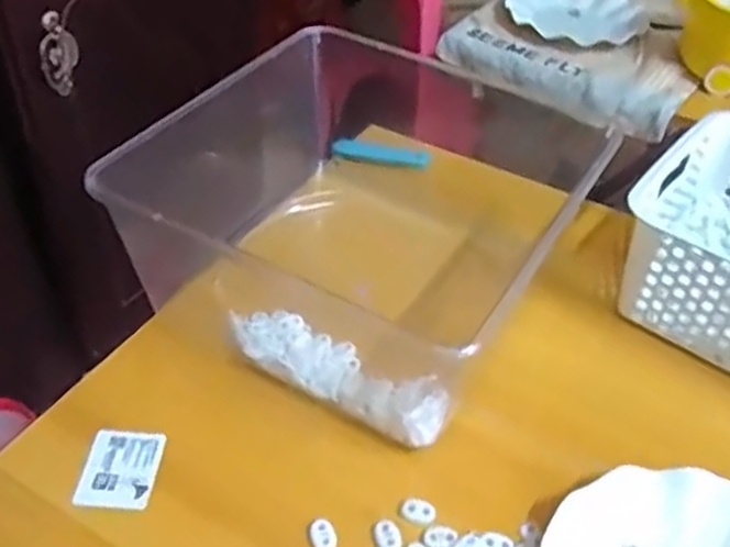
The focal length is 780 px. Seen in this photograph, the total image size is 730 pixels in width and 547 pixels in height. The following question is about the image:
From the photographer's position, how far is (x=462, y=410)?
57.3cm

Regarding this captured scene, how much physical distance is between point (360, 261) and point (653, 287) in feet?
0.808

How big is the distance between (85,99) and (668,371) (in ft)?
2.324

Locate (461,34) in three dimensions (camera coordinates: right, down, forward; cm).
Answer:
(12.7, -31.6, 102.7)

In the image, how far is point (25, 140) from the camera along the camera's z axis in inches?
34.01

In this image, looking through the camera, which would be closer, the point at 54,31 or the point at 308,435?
the point at 308,435

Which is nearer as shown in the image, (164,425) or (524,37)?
(164,425)

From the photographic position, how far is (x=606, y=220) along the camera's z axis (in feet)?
2.455

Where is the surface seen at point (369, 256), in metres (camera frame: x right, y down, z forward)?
(0.004, -0.015, 0.696)

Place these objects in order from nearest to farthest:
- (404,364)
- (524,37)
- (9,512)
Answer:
(9,512) → (404,364) → (524,37)

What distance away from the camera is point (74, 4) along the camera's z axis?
83.4 centimetres

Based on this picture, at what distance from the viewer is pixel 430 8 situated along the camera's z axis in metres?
1.177

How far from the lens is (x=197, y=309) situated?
633mm

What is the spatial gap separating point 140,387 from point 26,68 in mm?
440

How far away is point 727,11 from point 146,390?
0.787m

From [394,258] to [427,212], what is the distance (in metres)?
0.070

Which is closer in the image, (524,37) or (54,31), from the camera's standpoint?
(54,31)

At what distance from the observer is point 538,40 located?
39.32 inches

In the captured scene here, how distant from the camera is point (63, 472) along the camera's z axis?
1.732 feet

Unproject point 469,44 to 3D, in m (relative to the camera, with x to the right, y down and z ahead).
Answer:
(0.138, -0.301, 1.023)

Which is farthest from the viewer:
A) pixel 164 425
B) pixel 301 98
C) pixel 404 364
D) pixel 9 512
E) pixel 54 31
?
pixel 54 31

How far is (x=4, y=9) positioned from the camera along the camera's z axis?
77.4 cm

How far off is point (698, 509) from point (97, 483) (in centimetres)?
39.9
